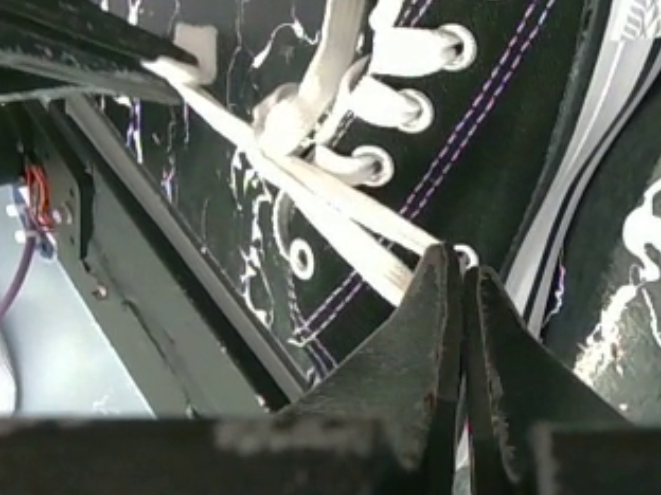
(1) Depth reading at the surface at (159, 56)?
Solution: 21.8 cm
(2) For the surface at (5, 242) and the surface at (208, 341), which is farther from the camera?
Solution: The surface at (5, 242)
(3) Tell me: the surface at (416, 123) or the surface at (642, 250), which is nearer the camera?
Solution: The surface at (416, 123)
